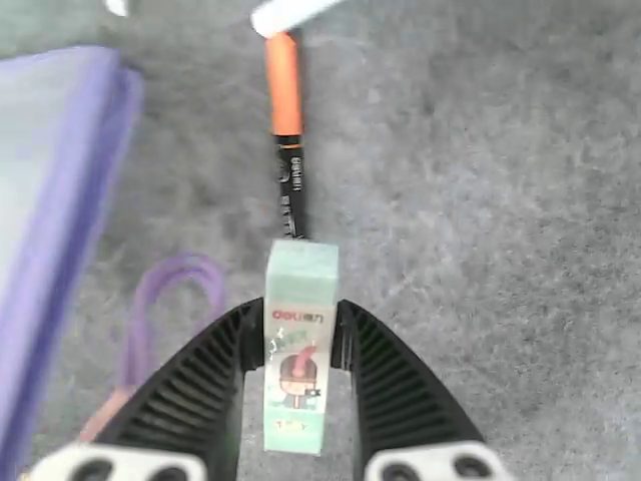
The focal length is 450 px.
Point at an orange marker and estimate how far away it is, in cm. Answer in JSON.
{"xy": [281, 45], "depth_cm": 18.9}
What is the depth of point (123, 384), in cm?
26.0
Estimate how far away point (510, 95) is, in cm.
20.2
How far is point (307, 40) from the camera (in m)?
0.197
